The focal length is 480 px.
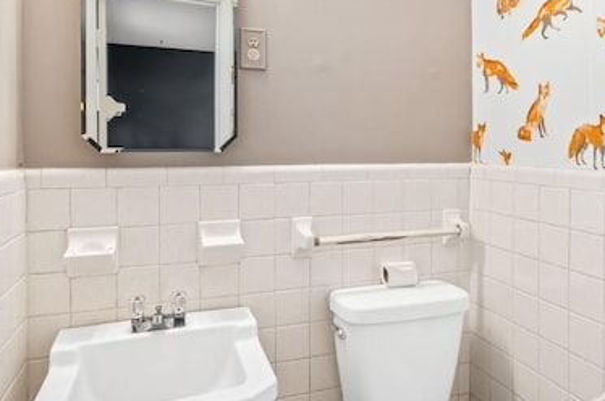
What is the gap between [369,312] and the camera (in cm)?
146

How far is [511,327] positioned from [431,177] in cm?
56

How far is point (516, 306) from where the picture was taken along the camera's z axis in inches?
61.6

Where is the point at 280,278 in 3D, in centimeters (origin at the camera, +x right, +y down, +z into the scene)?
(-6, 25, 159)

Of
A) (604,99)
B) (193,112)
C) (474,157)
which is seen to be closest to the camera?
(604,99)

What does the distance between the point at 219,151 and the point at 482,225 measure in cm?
96

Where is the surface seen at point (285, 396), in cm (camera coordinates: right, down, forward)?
(-5, 63, 164)

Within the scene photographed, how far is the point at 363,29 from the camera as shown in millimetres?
1605

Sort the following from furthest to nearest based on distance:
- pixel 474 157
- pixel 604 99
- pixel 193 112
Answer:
pixel 474 157, pixel 193 112, pixel 604 99

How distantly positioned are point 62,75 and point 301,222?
825 millimetres

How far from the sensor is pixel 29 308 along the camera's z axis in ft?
4.66

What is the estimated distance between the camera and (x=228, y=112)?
1.47 m

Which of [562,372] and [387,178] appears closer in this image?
[562,372]

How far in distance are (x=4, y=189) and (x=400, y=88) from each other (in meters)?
1.21

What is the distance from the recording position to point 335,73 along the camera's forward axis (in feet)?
5.23

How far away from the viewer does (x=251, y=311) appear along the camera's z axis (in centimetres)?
157

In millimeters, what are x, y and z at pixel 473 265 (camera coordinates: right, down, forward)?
(634, 237, 1767)

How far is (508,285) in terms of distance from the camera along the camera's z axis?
5.23 feet

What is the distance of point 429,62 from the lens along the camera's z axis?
169cm

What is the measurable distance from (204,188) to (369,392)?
0.79 meters

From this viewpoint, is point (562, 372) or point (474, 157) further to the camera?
point (474, 157)

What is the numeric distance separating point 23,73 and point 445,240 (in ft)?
4.68
